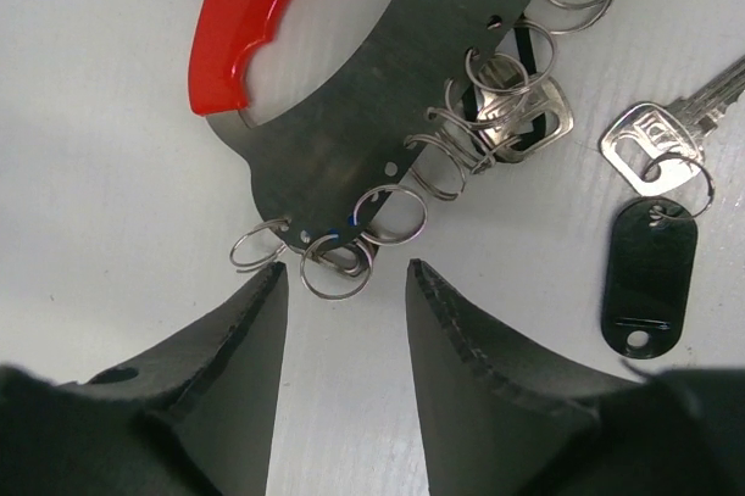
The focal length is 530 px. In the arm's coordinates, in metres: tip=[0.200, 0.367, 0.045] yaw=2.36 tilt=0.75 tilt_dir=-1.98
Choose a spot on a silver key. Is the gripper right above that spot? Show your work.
Silver key: at (671, 129)
Going straight down, the gripper lands at: (371, 248)
Gap right in the image ≈ 0.084 m
Gap up in the image ≈ 0.039 m
Image right, in the arm's axes = (cos(yaw), sin(yaw)) = (cos(2.36), sin(2.36)) = (-0.710, 0.704)
Image up, in the arm's axes = (-sin(yaw), cos(yaw)) = (-0.704, -0.710)
Move = gap right × image right + gap up × image up = 0.084 × (-0.710, 0.704) + 0.039 × (-0.704, -0.710) = (-0.087, 0.031) m
Target = tip + move = (0.200, 0.367) + (-0.087, 0.031) = (0.113, 0.398) m
Length of the move = √((-0.087)² + 0.031²) = 0.092 m
Lined up (within 0.02 m)? 0.092 ≥ 0.02, so no
